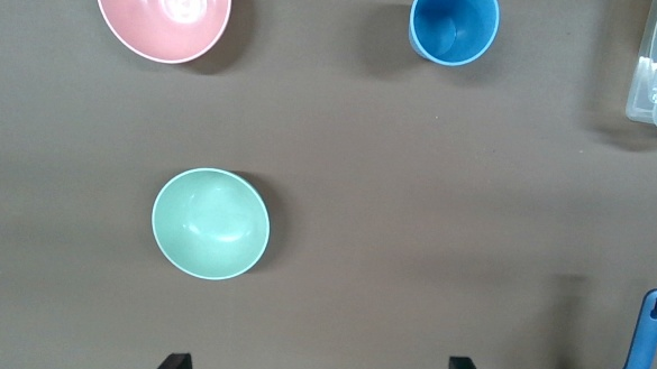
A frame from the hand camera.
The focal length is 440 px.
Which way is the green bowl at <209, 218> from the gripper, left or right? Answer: Left.
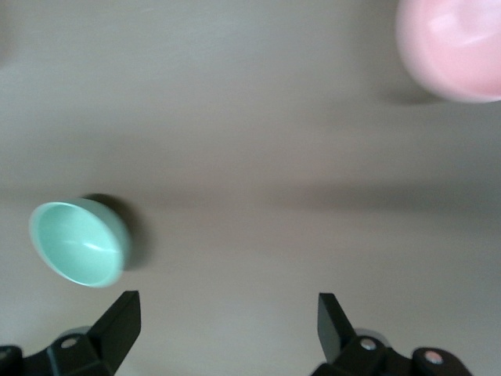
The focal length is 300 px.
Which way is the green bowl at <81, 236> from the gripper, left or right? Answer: Left.
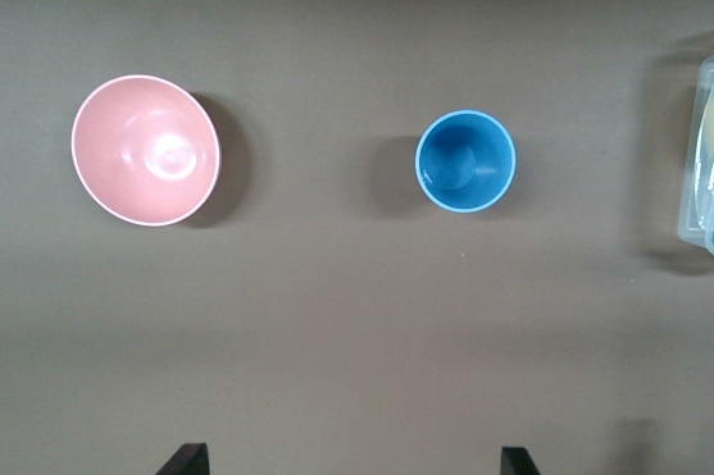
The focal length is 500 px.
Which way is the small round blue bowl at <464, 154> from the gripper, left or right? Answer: Right.
